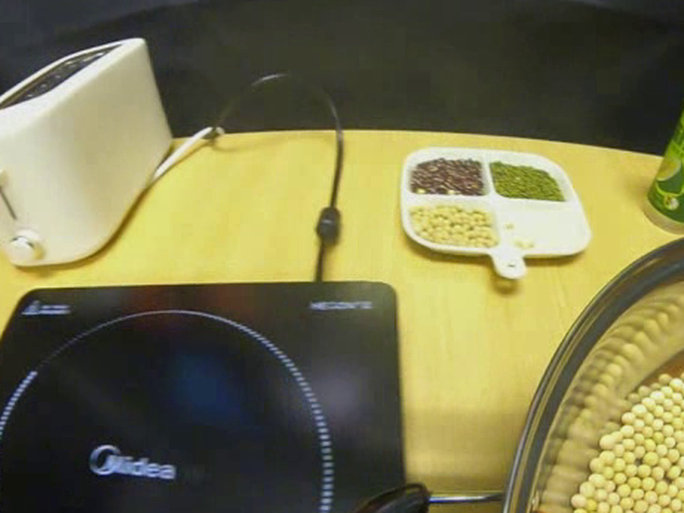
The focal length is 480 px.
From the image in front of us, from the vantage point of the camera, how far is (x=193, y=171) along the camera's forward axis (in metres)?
0.474

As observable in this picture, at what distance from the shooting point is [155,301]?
0.271 meters

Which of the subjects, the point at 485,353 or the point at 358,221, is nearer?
the point at 485,353

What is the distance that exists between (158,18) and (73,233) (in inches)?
13.21

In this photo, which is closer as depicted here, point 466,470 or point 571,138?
point 466,470

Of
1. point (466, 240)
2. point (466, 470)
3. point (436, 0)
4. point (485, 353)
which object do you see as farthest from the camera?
point (436, 0)

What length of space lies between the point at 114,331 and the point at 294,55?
426 millimetres

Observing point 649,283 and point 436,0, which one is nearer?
point 649,283

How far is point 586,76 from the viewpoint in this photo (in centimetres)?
51.6

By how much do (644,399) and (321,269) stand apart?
238 millimetres

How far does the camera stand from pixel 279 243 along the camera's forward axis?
14.73 inches

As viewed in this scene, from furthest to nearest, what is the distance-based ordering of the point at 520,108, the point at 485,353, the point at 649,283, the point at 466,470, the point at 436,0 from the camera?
the point at 520,108 > the point at 436,0 > the point at 485,353 > the point at 466,470 > the point at 649,283

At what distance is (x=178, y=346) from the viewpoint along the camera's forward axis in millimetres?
245

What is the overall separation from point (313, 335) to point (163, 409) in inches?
3.54

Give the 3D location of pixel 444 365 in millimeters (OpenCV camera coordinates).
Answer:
(61, 75, 276)

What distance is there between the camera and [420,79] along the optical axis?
0.546 meters

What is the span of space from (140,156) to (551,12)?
0.483m

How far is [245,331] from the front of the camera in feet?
0.820

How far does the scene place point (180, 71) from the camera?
53.9 cm

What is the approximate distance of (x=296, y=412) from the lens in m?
0.210

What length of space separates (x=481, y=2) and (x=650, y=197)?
1.059ft

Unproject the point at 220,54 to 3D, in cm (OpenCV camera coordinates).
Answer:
(-16.1, -28.3, 52.6)

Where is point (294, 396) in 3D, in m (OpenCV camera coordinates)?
(-0.025, 0.074, 0.217)
